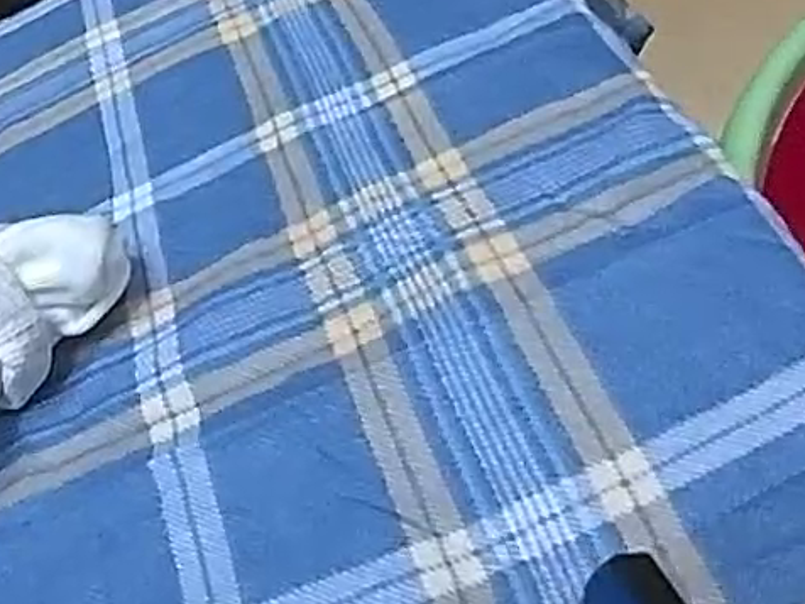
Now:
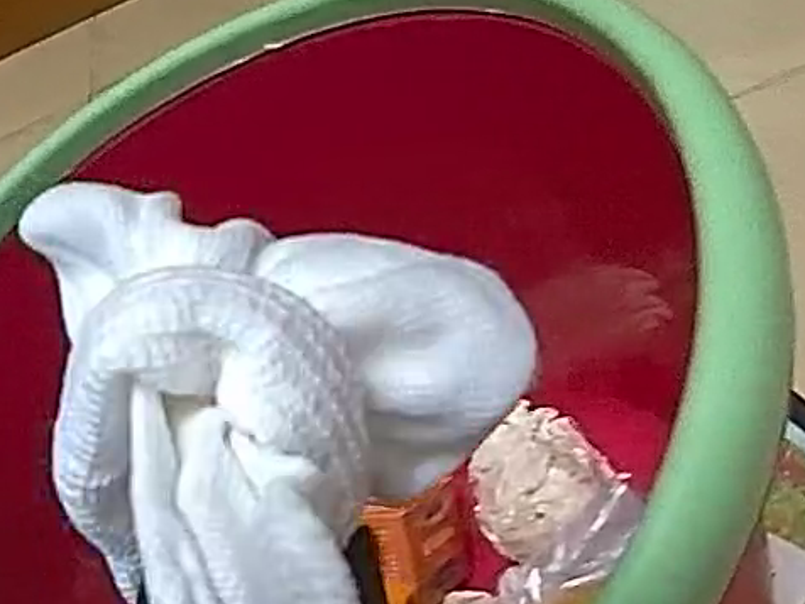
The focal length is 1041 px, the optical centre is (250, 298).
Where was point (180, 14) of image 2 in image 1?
out of view
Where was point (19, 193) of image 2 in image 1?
out of view
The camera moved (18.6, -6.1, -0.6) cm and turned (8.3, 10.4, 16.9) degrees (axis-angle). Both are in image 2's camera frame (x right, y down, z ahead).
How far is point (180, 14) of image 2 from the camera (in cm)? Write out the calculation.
Same point in image 1: out of view, so can't triangulate
Depth by eye ~ 147.9 cm
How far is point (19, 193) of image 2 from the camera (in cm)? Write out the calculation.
Same point in image 1: out of view, so can't triangulate
Depth by eye ~ 32.2 cm
